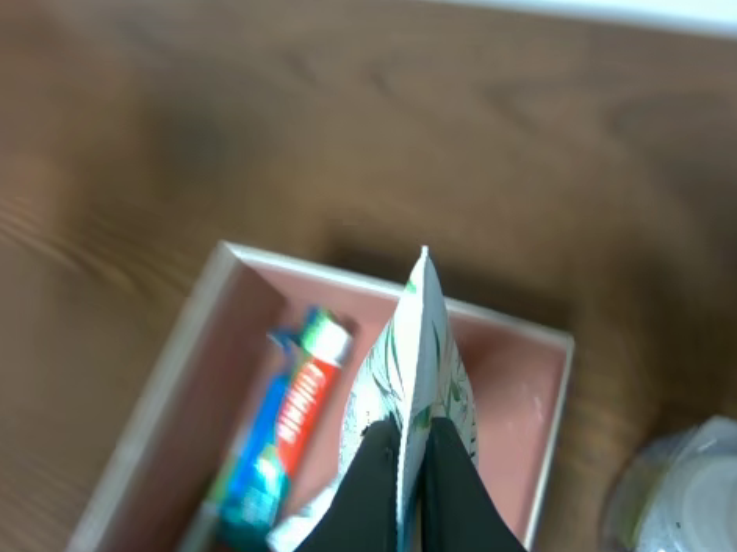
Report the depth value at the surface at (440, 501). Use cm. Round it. around 6 centimeters
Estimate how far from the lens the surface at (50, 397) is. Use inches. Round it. around 15 inches
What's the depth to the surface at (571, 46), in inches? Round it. around 16 inches
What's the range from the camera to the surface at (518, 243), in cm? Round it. around 34 centimeters
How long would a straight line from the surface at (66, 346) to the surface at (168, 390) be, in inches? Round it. around 7 inches
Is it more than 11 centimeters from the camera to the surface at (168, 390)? yes
